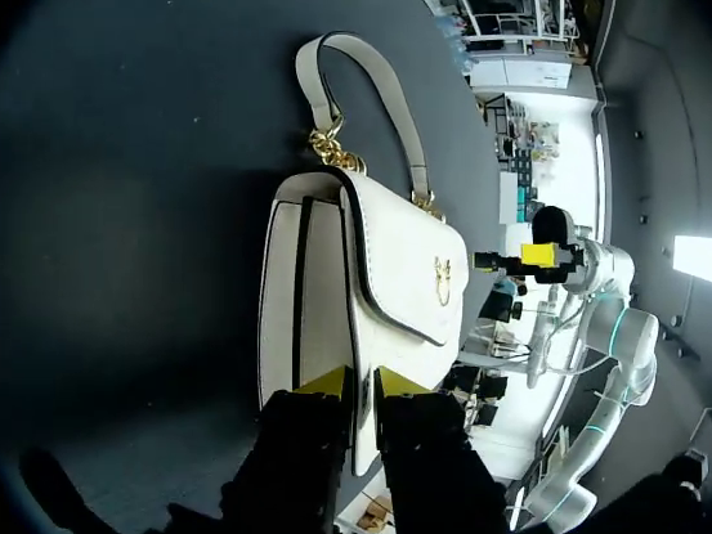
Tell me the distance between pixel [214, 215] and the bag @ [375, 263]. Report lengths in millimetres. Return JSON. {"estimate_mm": 69}
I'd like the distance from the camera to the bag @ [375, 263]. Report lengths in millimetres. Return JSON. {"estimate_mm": 106}
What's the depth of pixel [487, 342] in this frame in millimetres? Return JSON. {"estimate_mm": 4544}
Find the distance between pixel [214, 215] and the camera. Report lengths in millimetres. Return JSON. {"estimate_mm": 100}
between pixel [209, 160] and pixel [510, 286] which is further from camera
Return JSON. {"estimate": "pixel [510, 286]"}
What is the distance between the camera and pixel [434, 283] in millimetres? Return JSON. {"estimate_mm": 159}
